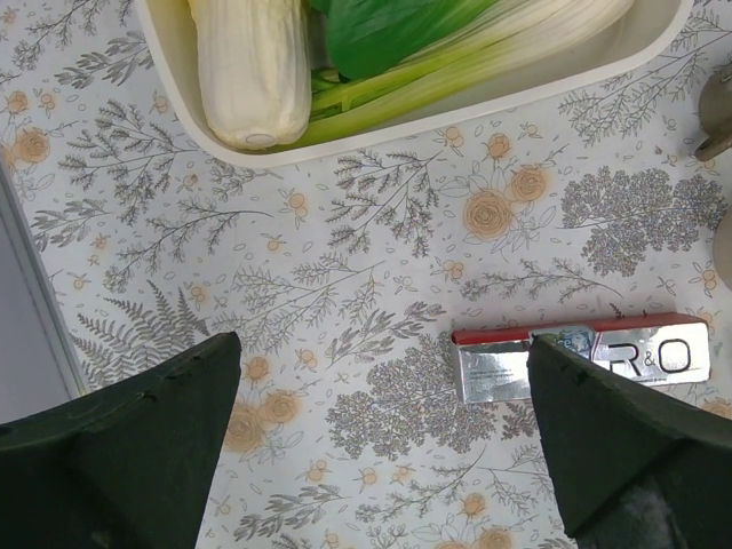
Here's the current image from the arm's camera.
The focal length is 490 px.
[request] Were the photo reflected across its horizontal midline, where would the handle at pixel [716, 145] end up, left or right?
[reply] right
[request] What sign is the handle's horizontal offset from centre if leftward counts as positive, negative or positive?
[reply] negative
